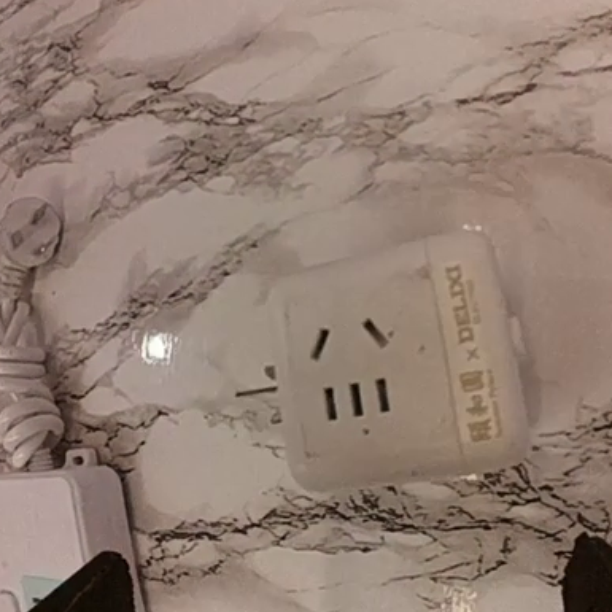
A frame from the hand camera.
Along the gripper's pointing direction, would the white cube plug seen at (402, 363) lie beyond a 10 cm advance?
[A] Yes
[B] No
B
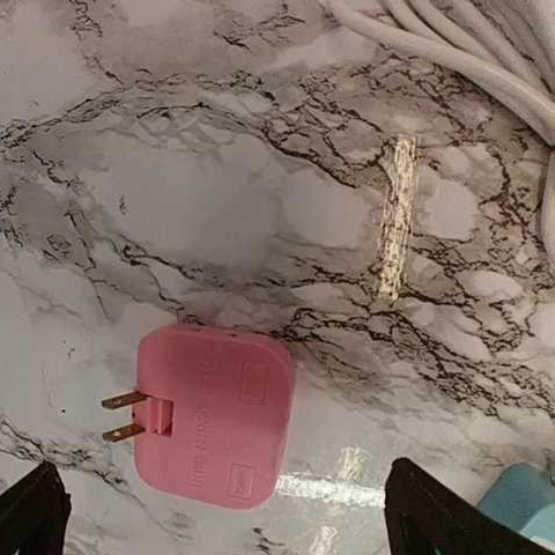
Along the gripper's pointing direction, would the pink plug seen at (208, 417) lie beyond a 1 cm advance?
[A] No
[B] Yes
B
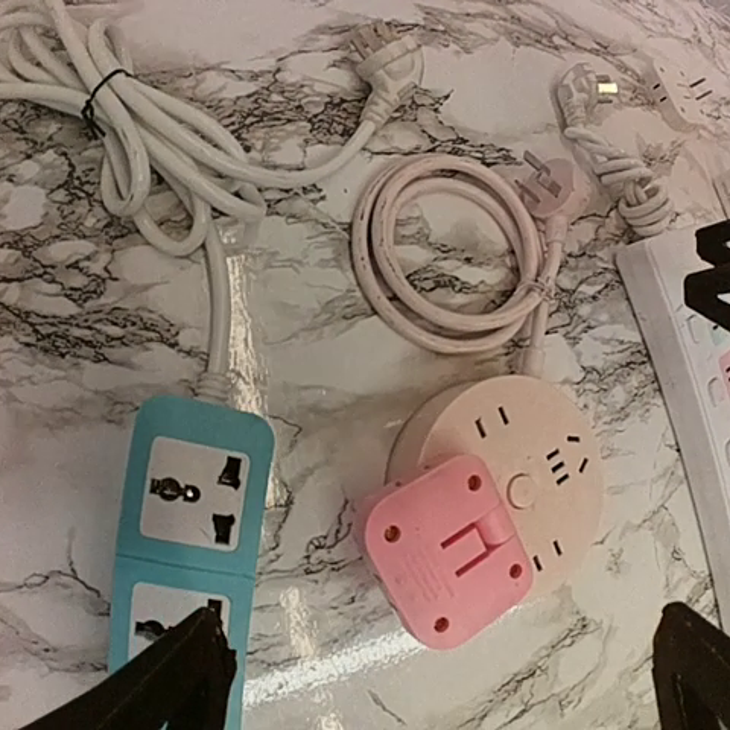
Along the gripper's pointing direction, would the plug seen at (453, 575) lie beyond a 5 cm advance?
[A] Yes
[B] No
A
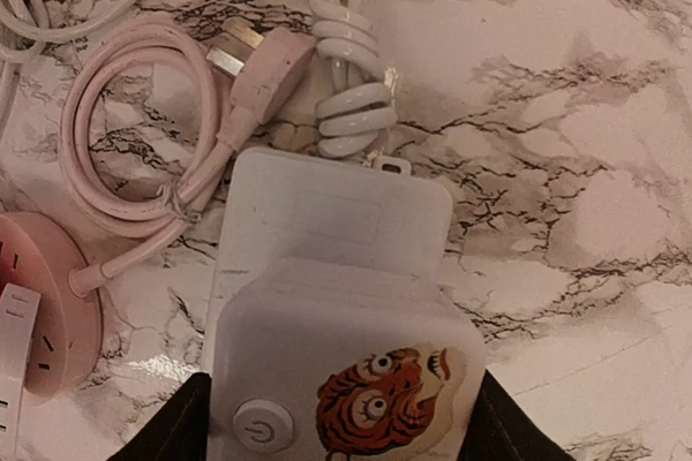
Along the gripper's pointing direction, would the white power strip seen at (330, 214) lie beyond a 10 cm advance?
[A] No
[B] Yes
A
